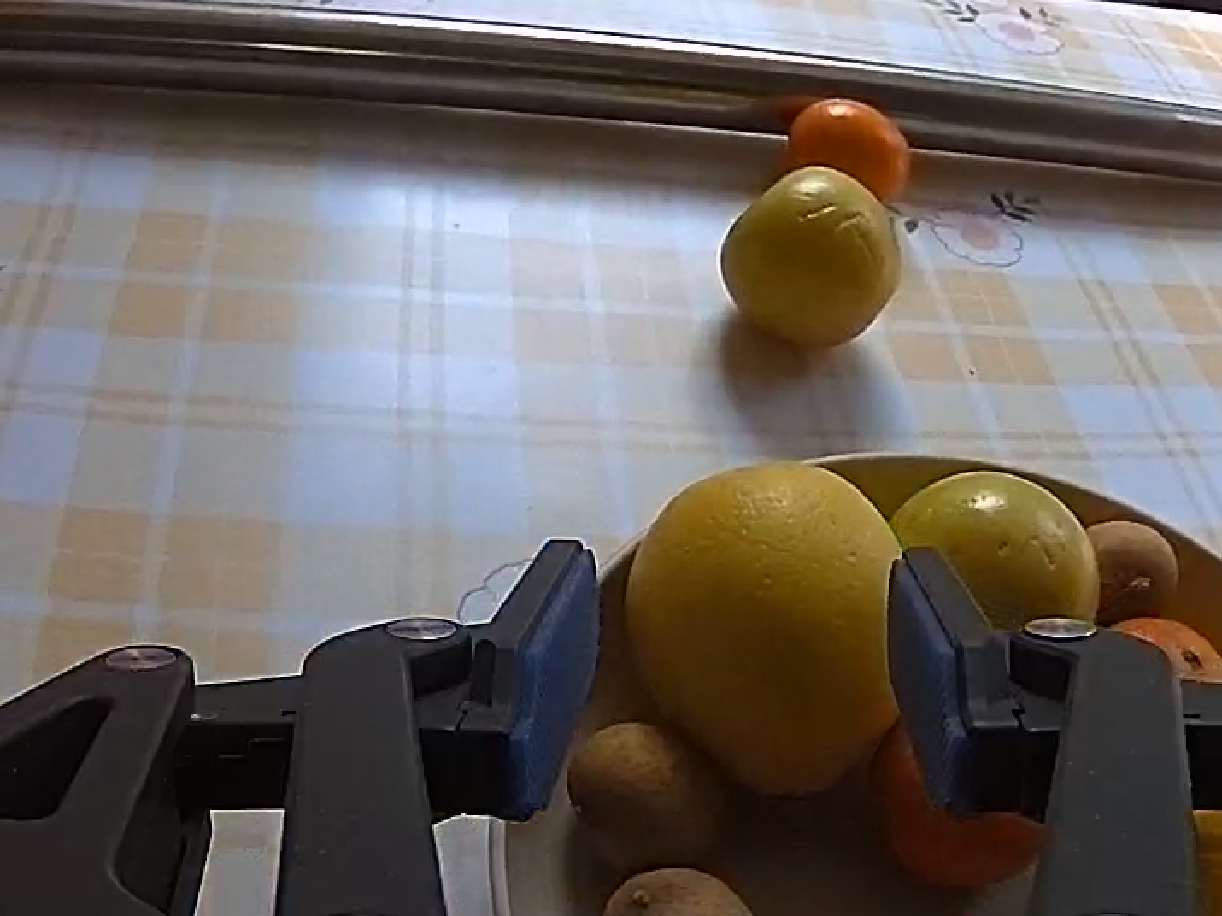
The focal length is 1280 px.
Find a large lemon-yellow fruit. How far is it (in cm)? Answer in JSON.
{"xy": [763, 576], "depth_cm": 21.6}
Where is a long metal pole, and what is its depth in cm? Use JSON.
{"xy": [744, 82], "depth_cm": 40.5}
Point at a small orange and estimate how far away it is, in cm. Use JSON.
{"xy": [934, 846], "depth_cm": 21.4}
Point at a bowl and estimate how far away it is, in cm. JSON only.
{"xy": [810, 862], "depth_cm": 22.6}
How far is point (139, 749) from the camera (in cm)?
7.8
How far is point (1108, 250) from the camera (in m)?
0.421
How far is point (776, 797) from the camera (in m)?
0.233
